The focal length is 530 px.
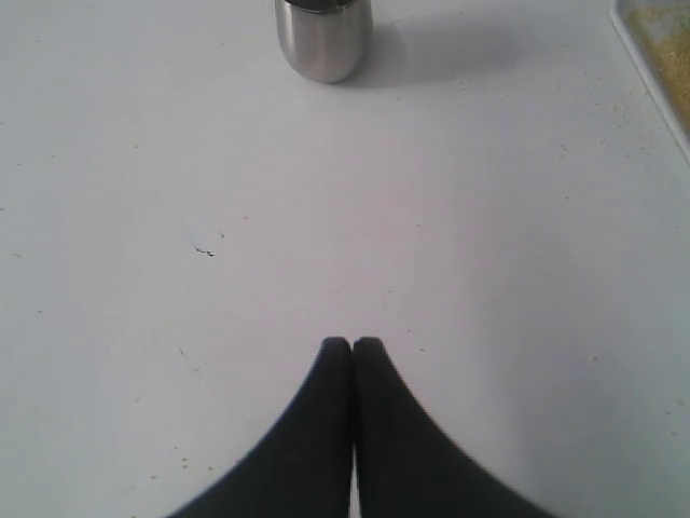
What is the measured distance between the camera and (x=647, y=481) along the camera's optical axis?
11.53 inches

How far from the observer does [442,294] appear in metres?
0.347

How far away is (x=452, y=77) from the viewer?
1.428 ft

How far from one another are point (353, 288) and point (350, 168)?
0.315 feet

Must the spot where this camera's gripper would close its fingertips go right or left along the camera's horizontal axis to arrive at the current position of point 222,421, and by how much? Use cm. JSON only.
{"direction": "left", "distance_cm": 7.3}

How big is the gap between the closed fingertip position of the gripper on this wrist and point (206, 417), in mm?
226

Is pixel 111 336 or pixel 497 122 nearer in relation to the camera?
pixel 111 336

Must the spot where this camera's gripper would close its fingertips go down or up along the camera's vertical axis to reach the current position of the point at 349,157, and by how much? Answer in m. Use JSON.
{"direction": "up", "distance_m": 0.091}

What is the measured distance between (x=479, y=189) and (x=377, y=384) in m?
0.311

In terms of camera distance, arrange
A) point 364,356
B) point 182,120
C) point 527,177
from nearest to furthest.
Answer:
point 364,356 → point 527,177 → point 182,120

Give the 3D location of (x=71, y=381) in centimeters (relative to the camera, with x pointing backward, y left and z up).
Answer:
(-32.7, 16.6, -8.9)

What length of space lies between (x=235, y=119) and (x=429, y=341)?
8.98 inches

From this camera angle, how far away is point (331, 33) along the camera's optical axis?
1.255ft

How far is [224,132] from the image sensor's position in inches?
16.30

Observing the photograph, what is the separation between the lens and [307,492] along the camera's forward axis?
2.49 inches

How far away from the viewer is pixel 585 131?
0.406 m

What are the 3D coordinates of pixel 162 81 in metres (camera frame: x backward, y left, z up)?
(-0.440, 0.149, 0.127)

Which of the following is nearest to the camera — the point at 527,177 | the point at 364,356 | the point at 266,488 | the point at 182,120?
the point at 266,488

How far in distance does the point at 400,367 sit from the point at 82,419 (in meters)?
0.191

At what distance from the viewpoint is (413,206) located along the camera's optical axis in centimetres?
37.9

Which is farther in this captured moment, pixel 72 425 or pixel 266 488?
pixel 72 425

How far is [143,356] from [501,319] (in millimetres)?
226

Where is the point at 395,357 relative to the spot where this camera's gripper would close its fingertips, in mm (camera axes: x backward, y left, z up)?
(-209, -30, -44)

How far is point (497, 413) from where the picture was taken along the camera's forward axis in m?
0.312

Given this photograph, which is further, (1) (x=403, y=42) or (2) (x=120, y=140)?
(1) (x=403, y=42)

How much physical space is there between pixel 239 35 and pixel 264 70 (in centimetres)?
4.9

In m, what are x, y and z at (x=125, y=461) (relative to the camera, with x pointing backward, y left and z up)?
(-0.306, 0.124, -0.129)
